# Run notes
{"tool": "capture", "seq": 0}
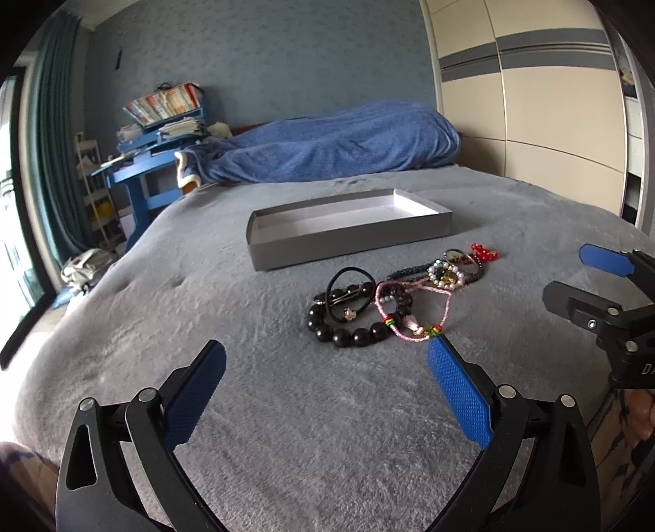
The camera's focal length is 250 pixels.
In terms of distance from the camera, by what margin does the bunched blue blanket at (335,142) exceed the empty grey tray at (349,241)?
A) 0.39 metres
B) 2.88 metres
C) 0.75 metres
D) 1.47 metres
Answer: C)
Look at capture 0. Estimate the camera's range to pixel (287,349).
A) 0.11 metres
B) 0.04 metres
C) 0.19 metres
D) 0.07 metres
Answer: C)
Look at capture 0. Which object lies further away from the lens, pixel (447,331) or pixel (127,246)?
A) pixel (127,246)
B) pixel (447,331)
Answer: A)
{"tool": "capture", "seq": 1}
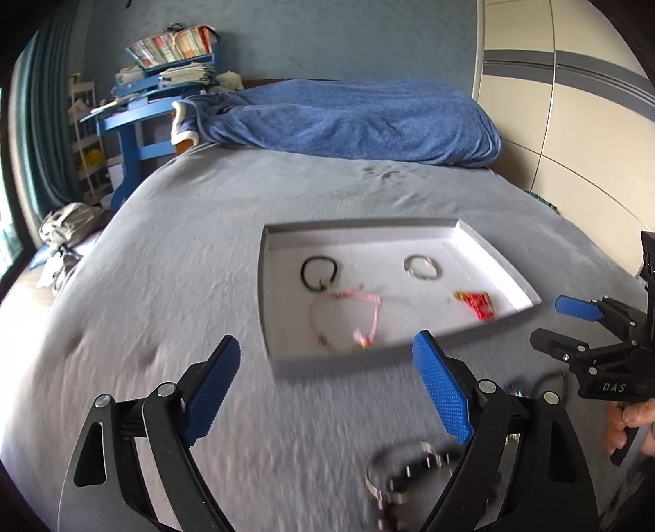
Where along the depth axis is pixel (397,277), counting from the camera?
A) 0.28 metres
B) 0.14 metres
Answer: A)
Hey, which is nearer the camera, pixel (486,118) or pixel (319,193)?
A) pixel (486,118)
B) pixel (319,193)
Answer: B)
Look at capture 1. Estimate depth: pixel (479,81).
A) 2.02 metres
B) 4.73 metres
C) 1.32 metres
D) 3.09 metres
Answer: C)
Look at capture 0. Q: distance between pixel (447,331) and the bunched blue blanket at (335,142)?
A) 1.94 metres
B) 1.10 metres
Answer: B)
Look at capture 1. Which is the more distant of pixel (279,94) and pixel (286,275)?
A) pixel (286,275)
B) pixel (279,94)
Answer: B)
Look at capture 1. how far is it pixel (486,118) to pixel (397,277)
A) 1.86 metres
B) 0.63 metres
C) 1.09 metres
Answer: C)
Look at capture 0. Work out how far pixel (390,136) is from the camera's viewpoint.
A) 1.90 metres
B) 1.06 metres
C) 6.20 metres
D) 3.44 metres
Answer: B)
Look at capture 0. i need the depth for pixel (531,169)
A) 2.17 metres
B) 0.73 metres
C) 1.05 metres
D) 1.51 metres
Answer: C)
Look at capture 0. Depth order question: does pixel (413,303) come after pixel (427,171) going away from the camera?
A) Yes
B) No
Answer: B)
